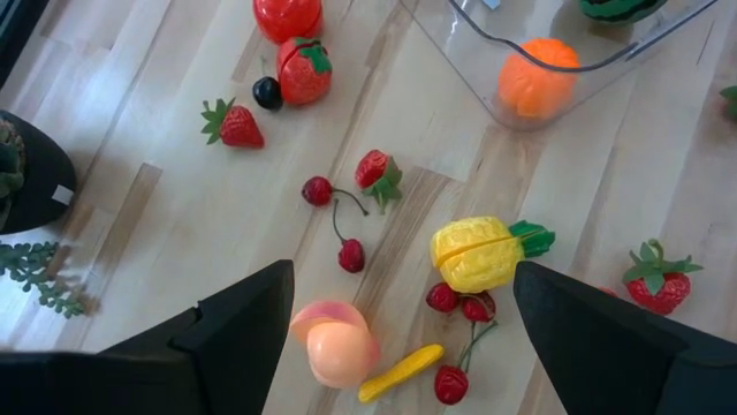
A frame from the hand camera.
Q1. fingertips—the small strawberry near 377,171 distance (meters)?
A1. The gap is 0.158 m.

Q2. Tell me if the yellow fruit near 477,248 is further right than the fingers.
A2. yes

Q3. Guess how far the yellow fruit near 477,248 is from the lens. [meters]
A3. 0.227 m.

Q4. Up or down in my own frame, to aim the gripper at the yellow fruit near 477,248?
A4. Move down.

